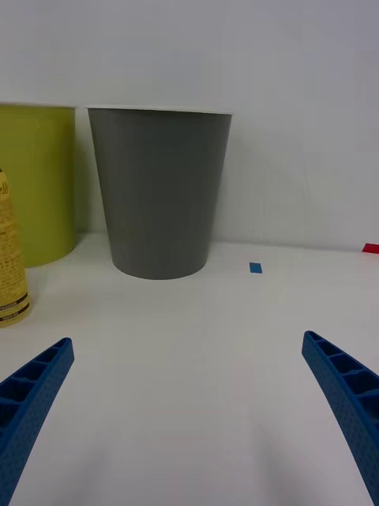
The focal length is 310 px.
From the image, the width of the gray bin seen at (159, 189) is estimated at 16.9 centimeters.
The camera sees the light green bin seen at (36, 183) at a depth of 43.0 centimeters.
